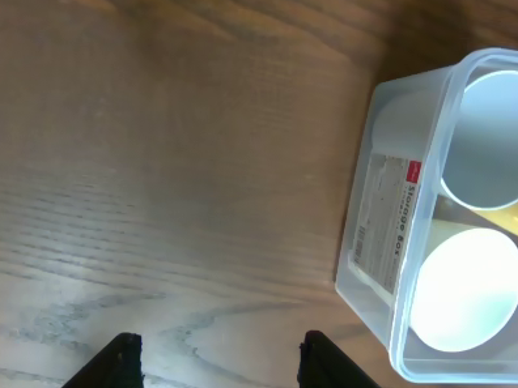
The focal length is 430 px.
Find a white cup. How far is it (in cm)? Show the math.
Location: (471, 276)
Opposite edges: (456, 352), (480, 228)
Apparent span = sqrt((480 - 456)^2 + (352 - 228)^2) = 126 px
Physical span ≈ 7.6 cm
Depth = focal length * physical span / apparent span = 430 * 7.6 / 126 = 25.9 cm
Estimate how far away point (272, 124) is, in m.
0.294
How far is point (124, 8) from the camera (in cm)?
26.0
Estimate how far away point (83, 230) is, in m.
0.284
